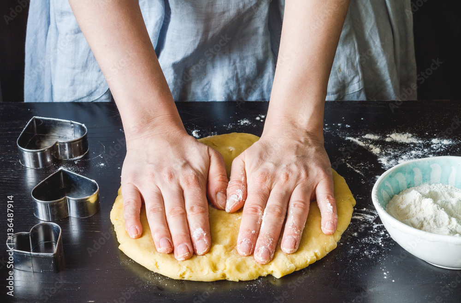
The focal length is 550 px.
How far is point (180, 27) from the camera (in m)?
0.84
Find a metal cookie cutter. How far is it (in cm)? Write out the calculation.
Pixel: (50, 141)
Edges: (18, 147), (86, 135)
Span in pixels = sqrt((86 - 18)^2 + (147 - 135)^2) = 69 px
Physical span ≈ 10.2 cm
Depth = focal length * physical span / span in pixels = 550 * 10.2 / 69 = 81.3 cm
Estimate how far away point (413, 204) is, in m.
0.61
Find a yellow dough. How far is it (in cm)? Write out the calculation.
Pixel: (228, 234)
Edges: (120, 247), (348, 221)
Span in pixels = sqrt((348 - 120)^2 + (247 - 221)^2) = 229 px
Physical span ≈ 25.8 cm
Depth = focal length * physical span / span in pixels = 550 * 25.8 / 229 = 62.0 cm
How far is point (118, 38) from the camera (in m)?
0.72
